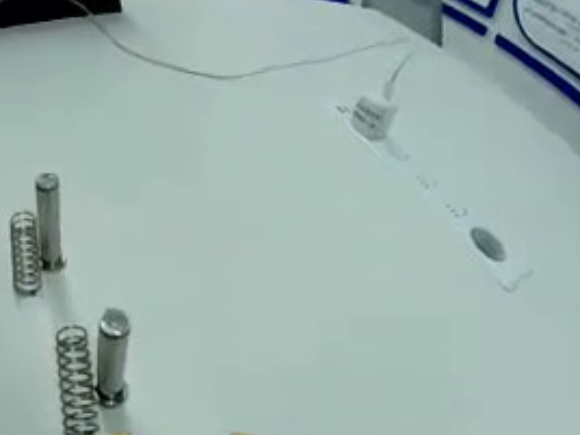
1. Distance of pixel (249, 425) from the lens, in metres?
0.196 metres
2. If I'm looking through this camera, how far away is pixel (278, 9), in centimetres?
78.6 centimetres
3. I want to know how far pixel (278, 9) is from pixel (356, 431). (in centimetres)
75.5 centimetres
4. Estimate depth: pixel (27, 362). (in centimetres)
17.8 centimetres
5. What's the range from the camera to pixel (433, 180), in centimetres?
44.6 centimetres
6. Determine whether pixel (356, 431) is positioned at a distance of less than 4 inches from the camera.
no
